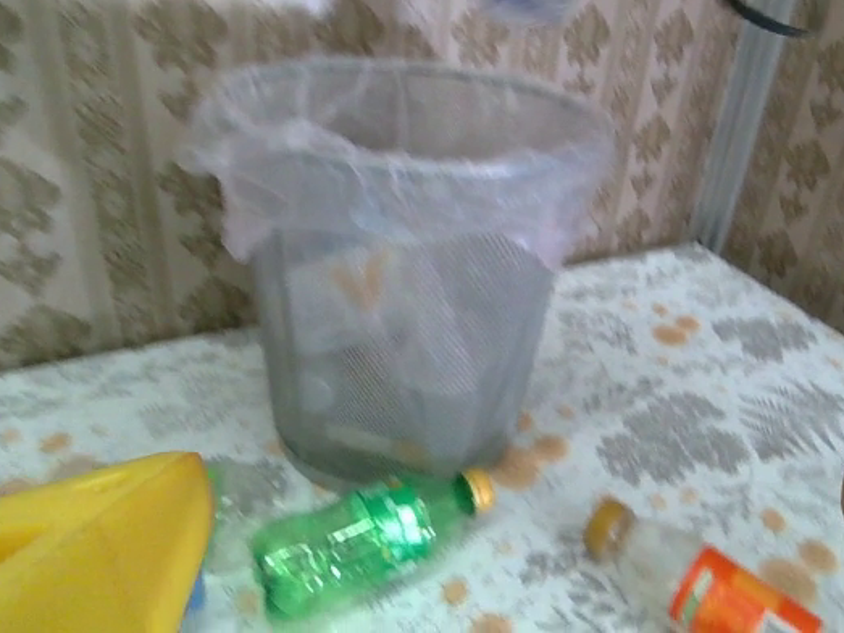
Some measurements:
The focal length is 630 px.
To get the green bottle near <352, 544> straight ahead of the gripper, up or down in its camera view?
Head down to aim at the green bottle near <352, 544>.

To get the orange-labelled bottle near <723, 593> straight ahead of the gripper, up or down in its camera view?
Should be down.

How should I move, left or right, to get my gripper in line with the green bottle near <352, 544>?
Left, that's it.

left shift needed to align gripper with the orange-labelled bottle near <723, 593>? Write 1 for yes and 0 for no.
0

